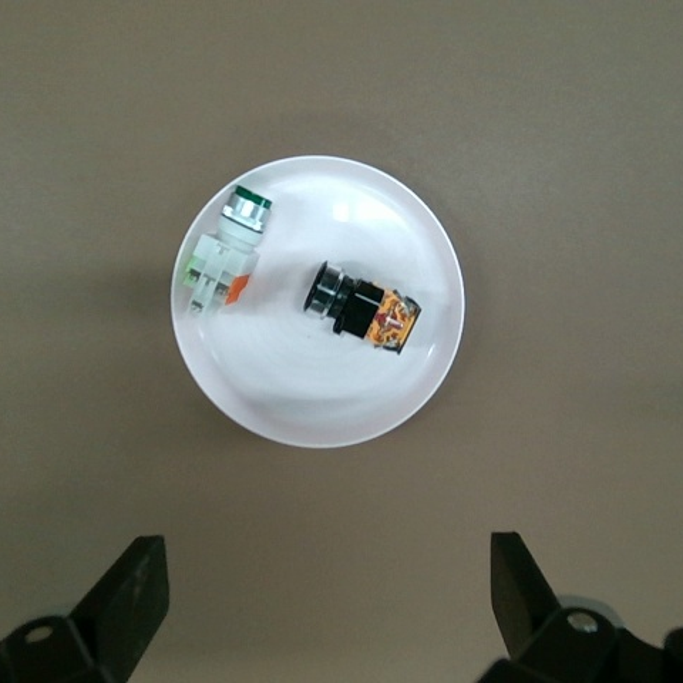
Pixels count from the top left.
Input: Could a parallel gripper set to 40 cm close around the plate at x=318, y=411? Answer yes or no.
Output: yes
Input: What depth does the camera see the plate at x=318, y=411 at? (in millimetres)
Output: I'd estimate 375 mm.
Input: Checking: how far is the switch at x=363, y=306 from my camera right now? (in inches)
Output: Around 13.0 in.
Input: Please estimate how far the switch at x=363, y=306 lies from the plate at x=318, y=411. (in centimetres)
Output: That's roughly 8.7 cm.
